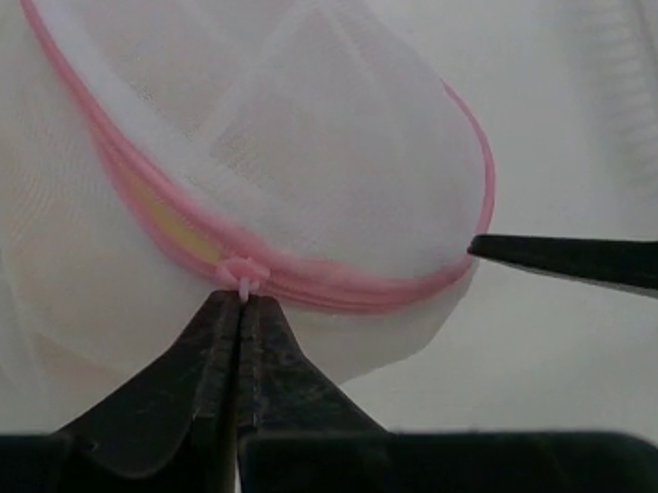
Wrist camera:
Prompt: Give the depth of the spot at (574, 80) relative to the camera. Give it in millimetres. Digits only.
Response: 428

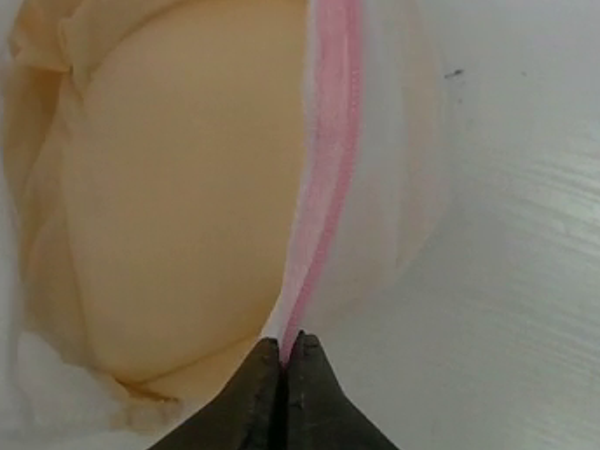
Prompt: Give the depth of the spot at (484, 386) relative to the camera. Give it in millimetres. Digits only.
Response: 245

